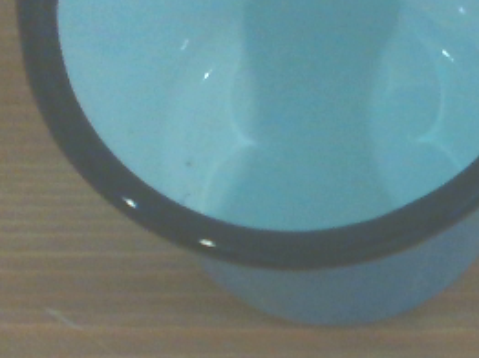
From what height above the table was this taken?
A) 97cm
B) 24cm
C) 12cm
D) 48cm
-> B) 24cm
